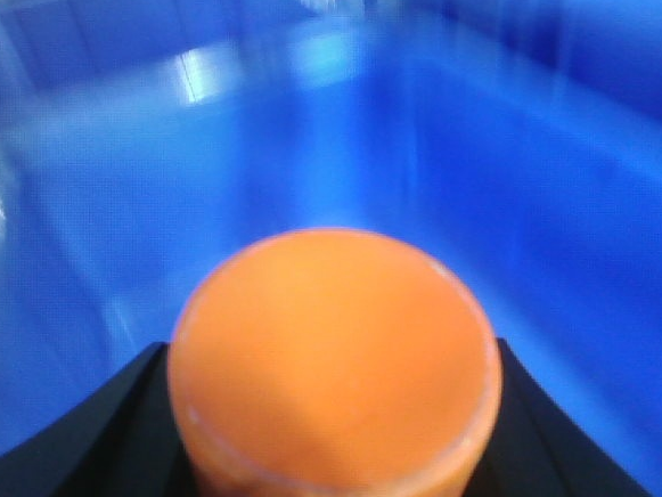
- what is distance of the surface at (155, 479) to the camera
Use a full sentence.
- From the viewpoint of this photo, the surface at (155, 479) is 3.0 in away.
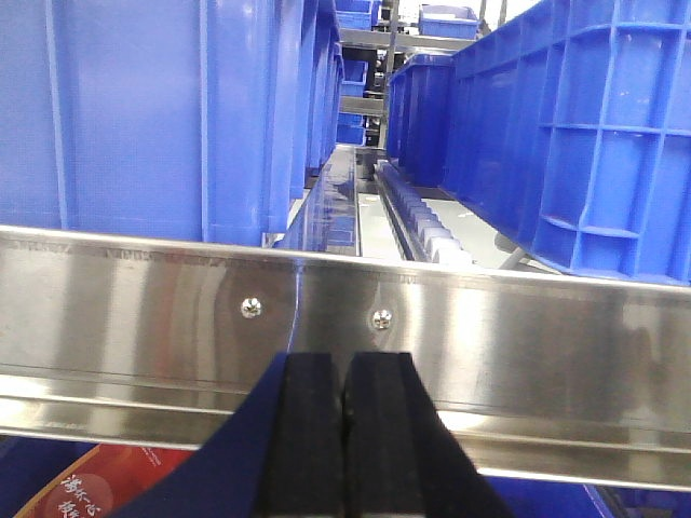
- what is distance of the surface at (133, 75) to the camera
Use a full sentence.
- From the viewpoint of this photo, the surface at (133, 75) is 9.3 in away.
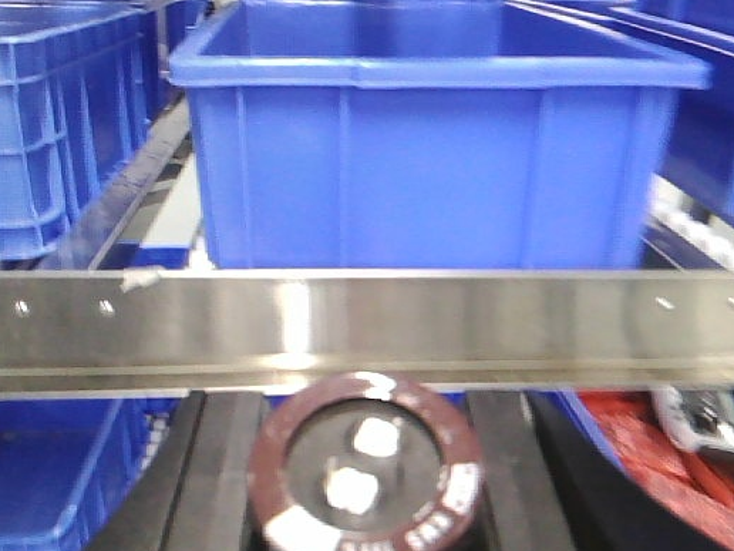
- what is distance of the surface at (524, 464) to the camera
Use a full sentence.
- From the viewpoint of this photo, the surface at (524, 464) is 3.8 in away.
